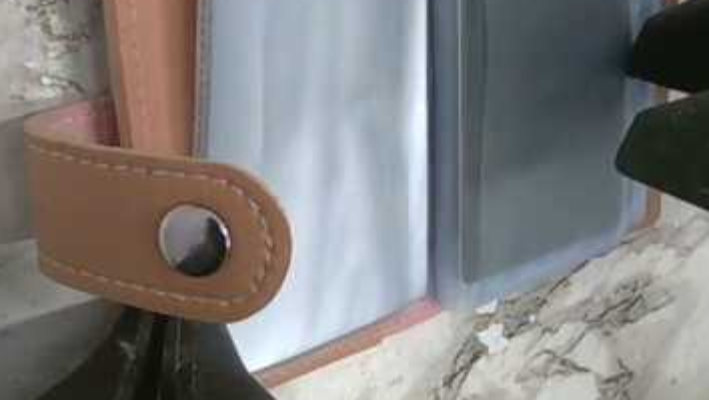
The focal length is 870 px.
The camera sees the surface at (395,169) at a depth of 174mm.
The camera sees the surface at (569,229) at a depth of 209mm.
The camera sees the surface at (175,125) at a depth of 136mm.
